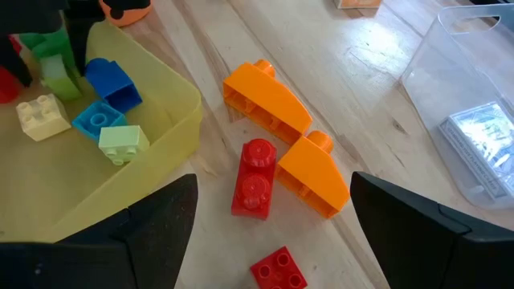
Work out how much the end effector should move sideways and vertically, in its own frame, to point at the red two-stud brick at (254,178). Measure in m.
left: 0.011 meters; down: 0.042 meters
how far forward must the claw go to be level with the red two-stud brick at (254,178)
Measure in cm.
8.6 centimeters
